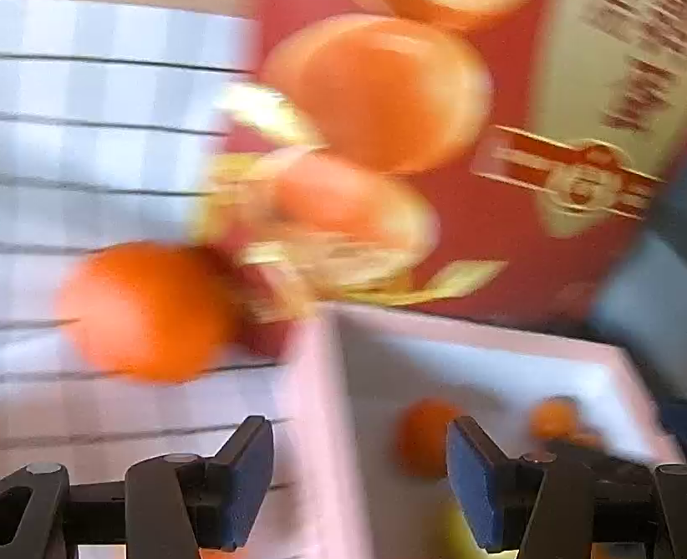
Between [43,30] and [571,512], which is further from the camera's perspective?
[43,30]

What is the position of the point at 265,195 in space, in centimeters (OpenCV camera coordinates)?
(-3.7, -3.9, 29.1)

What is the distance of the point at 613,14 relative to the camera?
24.4 cm

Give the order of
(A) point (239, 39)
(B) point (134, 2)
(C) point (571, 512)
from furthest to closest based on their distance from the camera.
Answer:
(A) point (239, 39), (B) point (134, 2), (C) point (571, 512)

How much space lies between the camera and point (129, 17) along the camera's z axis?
277 mm

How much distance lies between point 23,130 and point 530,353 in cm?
30.0

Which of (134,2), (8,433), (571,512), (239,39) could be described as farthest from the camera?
(239,39)

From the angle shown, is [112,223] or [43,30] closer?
[43,30]

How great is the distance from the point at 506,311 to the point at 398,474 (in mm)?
105

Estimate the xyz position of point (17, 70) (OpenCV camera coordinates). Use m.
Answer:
(-0.163, -0.103, 0.269)

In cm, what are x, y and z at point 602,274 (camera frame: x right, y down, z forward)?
(14.9, -0.3, 34.0)

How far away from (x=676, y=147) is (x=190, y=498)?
307 mm

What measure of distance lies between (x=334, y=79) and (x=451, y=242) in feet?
0.318

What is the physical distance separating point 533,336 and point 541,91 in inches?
5.42

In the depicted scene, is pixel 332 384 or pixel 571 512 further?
pixel 332 384

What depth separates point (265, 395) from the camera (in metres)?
0.329

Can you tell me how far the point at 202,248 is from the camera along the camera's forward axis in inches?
12.53

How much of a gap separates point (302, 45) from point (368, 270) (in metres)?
0.110

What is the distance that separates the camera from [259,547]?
25.6 cm

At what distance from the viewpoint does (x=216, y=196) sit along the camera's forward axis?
0.301 meters

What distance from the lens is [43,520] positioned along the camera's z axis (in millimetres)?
75

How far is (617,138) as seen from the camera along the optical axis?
0.924 feet

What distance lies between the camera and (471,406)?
1.146 feet
